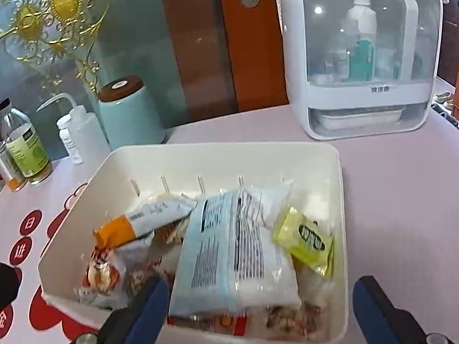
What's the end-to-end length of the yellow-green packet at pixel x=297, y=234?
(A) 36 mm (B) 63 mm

B

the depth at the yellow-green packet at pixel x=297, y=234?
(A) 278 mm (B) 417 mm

A

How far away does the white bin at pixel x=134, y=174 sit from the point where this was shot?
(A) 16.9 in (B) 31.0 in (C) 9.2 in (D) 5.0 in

A

